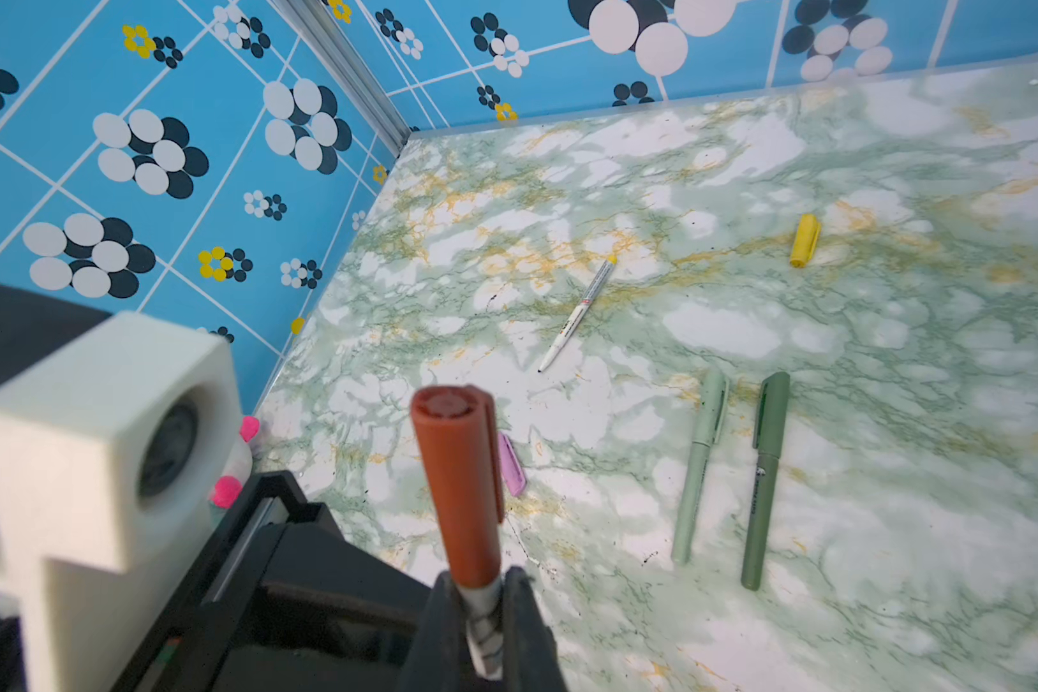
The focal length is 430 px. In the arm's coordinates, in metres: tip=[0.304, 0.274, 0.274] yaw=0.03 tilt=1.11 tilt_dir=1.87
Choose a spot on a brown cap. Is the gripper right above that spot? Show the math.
Brown cap: at (453, 480)
Where the gripper would land: (656, 623)
Offset right in the image ≈ 0.013 m (measured parallel to the ground, though from here the point appears left of the landing spot)
Offset up in the image ≈ 0.013 m
Image right, in the arm's axes = (cos(yaw), sin(yaw)) = (cos(0.03), sin(0.03)) = (1.000, 0.030)
Image up, in the arm's axes = (-sin(yaw), cos(yaw)) = (-0.030, 1.000)
Move = offset right · image right + offset up · image up = 0.013 · (1.000, 0.030) + 0.013 · (-0.030, 1.000) = (0.013, 0.013) m
Target = tip + move = (0.304, 0.274) + (0.013, 0.013) = (0.317, 0.287) m
Distance to move = √(0.013² + 0.013²) = 0.018 m
Lined up (within 0.02 m)? 0.018 < 0.02, so yes
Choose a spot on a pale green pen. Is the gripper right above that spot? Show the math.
Pale green pen: at (698, 466)
Where the gripper would land: (656, 623)
Offset right in the image ≈ 0.052 m
Offset up in the image ≈ 0.088 m
Image right, in the arm's axes = (cos(yaw), sin(yaw)) = (cos(0.03), sin(0.03)) = (1.000, 0.030)
Image up, in the arm's axes = (-sin(yaw), cos(yaw)) = (-0.030, 1.000)
Move = offset right · image right + offset up · image up = 0.052 · (1.000, 0.030) + 0.088 · (-0.030, 1.000) = (0.049, 0.090) m
Target = tip + move = (0.304, 0.274) + (0.049, 0.090) = (0.353, 0.364) m
Distance to move = √(0.049² + 0.090²) = 0.102 m
Lined up (within 0.02 m)? 0.102 ≥ 0.02, so no
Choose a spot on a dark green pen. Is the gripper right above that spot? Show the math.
Dark green pen: at (762, 480)
Where the gripper would land: (656, 623)
Offset right in the image ≈ 0.086 m
Offset up in the image ≈ 0.073 m
Image right, in the arm's axes = (cos(yaw), sin(yaw)) = (cos(0.03), sin(0.03)) = (1.000, 0.030)
Image up, in the arm's axes = (-sin(yaw), cos(yaw)) = (-0.030, 1.000)
Move = offset right · image right + offset up · image up = 0.086 · (1.000, 0.030) + 0.073 · (-0.030, 1.000) = (0.084, 0.076) m
Target = tip + move = (0.304, 0.274) + (0.084, 0.076) = (0.388, 0.350) m
Distance to move = √(0.084² + 0.076²) = 0.113 m
Lined up (within 0.02 m)? 0.113 ≥ 0.02, so no
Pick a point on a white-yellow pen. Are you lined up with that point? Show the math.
White-yellow pen: at (575, 314)
Where the gripper would land: (656, 623)
Offset right in the image ≈ -0.016 m
Offset up in the image ≈ 0.240 m
Image right, in the arm's axes = (cos(yaw), sin(yaw)) = (cos(0.03), sin(0.03)) = (1.000, 0.030)
Image up, in the arm's axes = (-sin(yaw), cos(yaw)) = (-0.030, 1.000)
Move = offset right · image right + offset up · image up = -0.016 · (1.000, 0.030) + 0.240 · (-0.030, 1.000) = (-0.023, 0.240) m
Target = tip + move = (0.304, 0.274) + (-0.023, 0.240) = (0.281, 0.514) m
Distance to move = √((-0.023)² + 0.240²) = 0.241 m
Lined up (within 0.02 m)? 0.241 ≥ 0.02, so no
